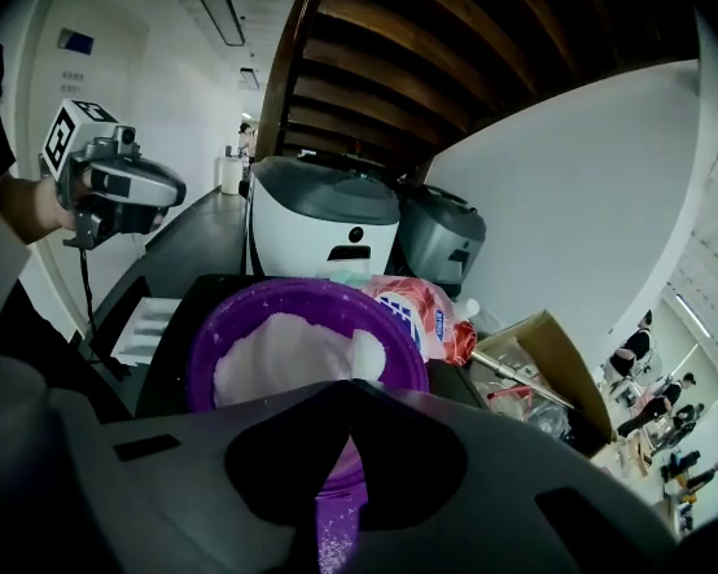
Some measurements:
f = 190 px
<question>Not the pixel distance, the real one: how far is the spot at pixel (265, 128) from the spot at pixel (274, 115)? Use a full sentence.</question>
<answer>Between the spot at pixel (265, 128) and the spot at pixel (274, 115), the distance is 11.6 cm.</answer>
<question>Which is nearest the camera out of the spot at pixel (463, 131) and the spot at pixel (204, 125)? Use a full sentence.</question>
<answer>Out of the spot at pixel (463, 131) and the spot at pixel (204, 125), closest to the camera is the spot at pixel (463, 131).</answer>
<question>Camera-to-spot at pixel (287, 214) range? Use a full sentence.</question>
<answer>The spot at pixel (287, 214) appears at a camera distance of 49.1 cm.</answer>
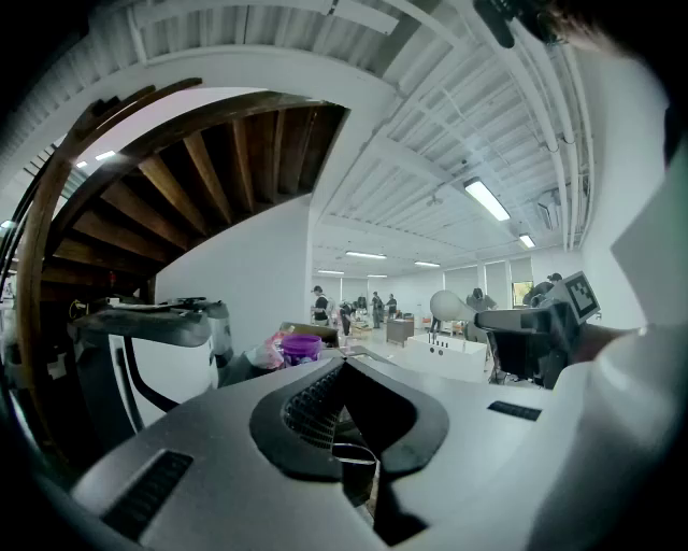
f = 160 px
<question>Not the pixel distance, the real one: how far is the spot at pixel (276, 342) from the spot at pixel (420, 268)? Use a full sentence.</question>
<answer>Between the spot at pixel (276, 342) and the spot at pixel (420, 268), the distance is 557.9 cm.</answer>
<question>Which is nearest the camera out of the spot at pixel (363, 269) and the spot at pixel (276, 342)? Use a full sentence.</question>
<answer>Out of the spot at pixel (363, 269) and the spot at pixel (276, 342), closest to the camera is the spot at pixel (276, 342).</answer>
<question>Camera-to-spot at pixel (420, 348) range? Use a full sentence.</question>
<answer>The spot at pixel (420, 348) appears at a camera distance of 293.5 cm.</answer>
